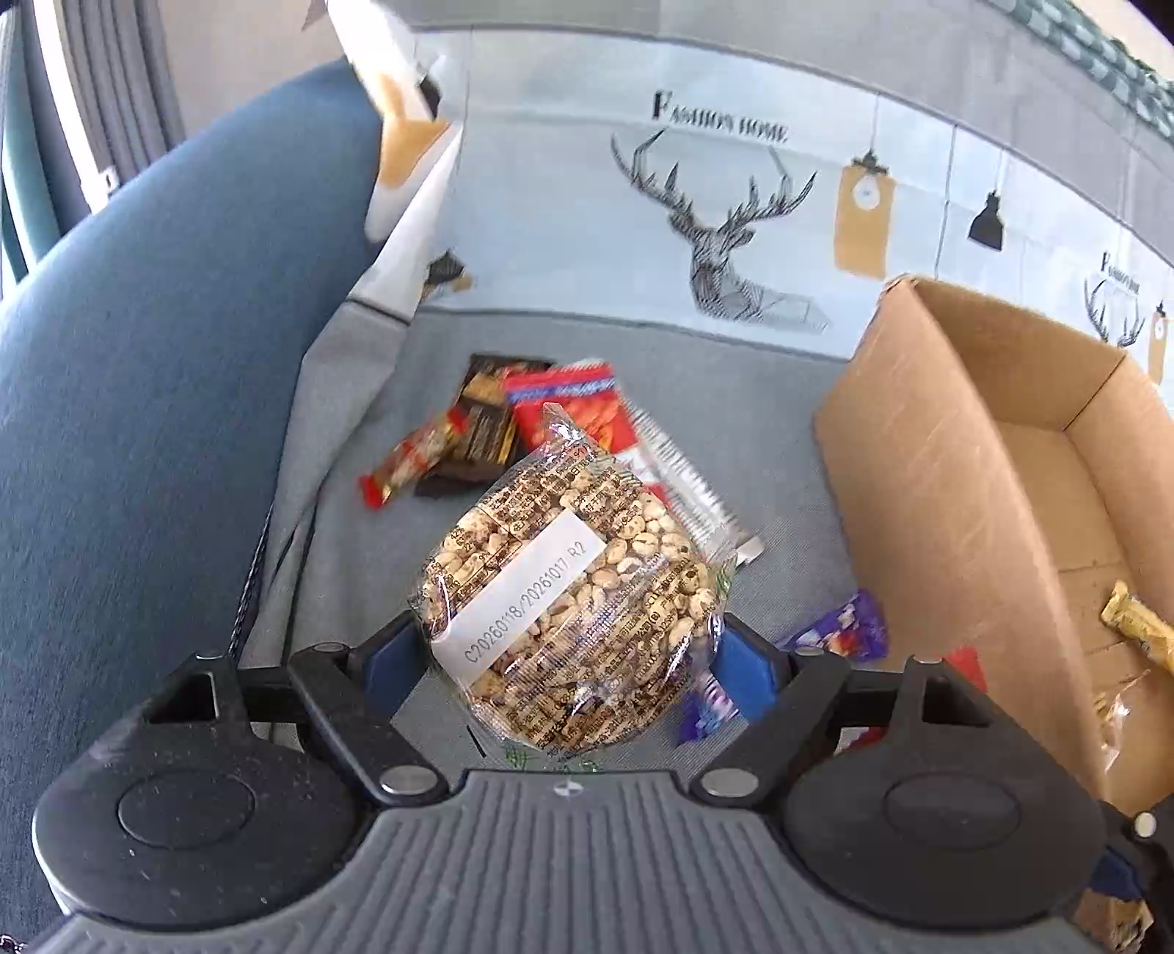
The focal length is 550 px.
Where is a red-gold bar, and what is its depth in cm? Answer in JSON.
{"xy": [415, 459], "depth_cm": 28.3}
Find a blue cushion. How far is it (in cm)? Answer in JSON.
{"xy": [169, 368], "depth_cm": 16.5}
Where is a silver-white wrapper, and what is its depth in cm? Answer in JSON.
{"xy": [690, 485], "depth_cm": 29.8}
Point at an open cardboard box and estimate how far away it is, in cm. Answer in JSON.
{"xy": [954, 478], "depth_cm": 20.0}
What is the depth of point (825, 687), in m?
0.082
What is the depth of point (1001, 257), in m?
0.426
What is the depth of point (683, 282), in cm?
42.6
